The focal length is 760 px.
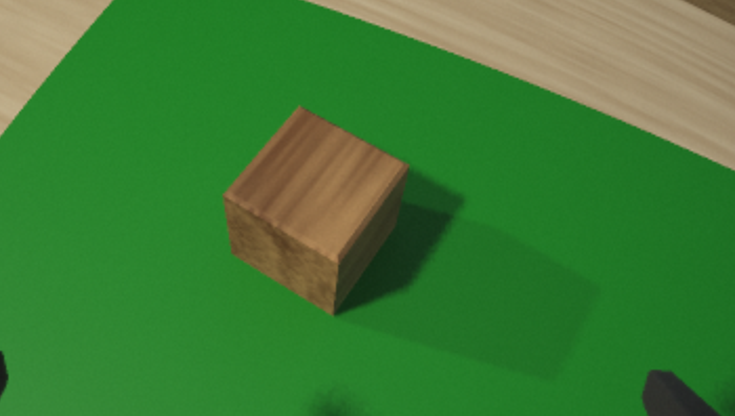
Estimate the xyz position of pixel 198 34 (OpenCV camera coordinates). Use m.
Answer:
(-0.063, -0.065, 0.276)

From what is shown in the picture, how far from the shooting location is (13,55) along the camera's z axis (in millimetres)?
265

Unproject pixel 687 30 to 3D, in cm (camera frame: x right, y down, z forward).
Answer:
(13.9, -7.7, 30.3)

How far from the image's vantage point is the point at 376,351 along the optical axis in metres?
0.218

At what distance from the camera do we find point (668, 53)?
294mm

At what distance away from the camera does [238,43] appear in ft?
0.901

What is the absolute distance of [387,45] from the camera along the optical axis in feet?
0.918

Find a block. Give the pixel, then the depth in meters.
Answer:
[313, 209], 0.198 meters

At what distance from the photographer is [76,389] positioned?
0.667ft

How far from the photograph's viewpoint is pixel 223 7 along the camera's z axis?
0.931ft

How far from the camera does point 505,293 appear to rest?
9.11 inches
